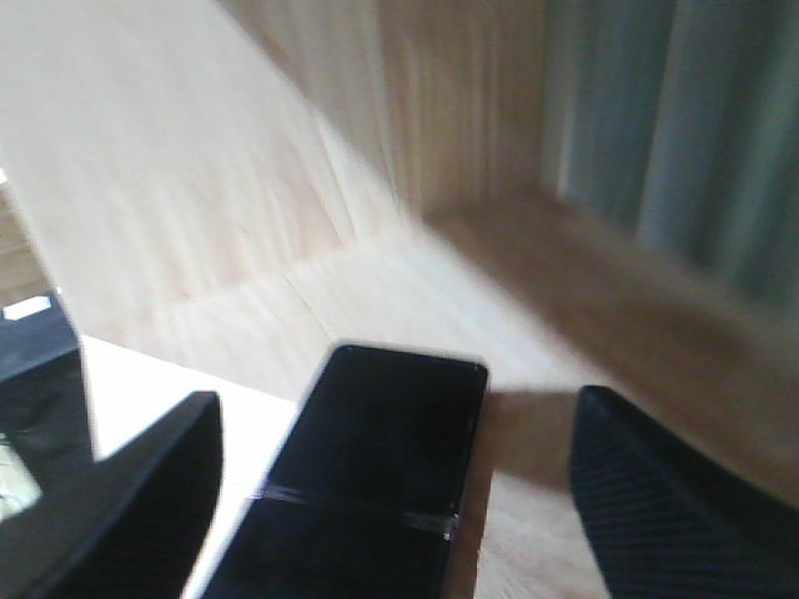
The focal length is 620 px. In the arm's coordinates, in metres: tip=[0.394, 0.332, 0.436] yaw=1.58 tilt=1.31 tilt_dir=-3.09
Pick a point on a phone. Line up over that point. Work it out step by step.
Phone: pixel (353, 521)
Where the gripper would land: below the image
Gap right in the image: about -0.031 m
Gap up in the image: about 0.053 m
Image right, in the arm's axes = (cos(yaw), sin(yaw)) = (cos(1.58), sin(1.58)) = (-0.009, 1.000)
Image up, in the arm's axes = (-sin(yaw), cos(yaw)) = (-1.000, -0.009)
Move = gap right * image right + gap up * image up = -0.031 * (-0.009, 1.000) + 0.053 * (-1.000, -0.009) = (-0.053, -0.031) m
New position = tip + move = (0.394, 0.332) + (-0.053, -0.031) = (0.341, 0.301) m
Distance to move = sqrt((-0.053)^2 + (-0.031)^2) = 0.061 m
Lined up already (within 0.02 m)? 0.061 >= 0.02, so no
